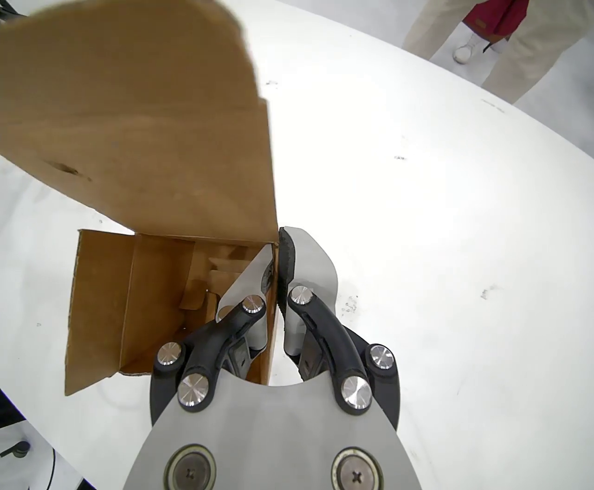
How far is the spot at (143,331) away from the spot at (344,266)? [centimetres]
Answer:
That's roughly 17.2 centimetres.
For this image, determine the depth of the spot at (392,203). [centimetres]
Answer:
Its depth is about 22.7 centimetres.
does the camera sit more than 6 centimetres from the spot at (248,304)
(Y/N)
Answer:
Y.
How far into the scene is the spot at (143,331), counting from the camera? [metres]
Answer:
It's roughly 0.157 metres from the lens.
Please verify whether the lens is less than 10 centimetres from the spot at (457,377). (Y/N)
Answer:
N.
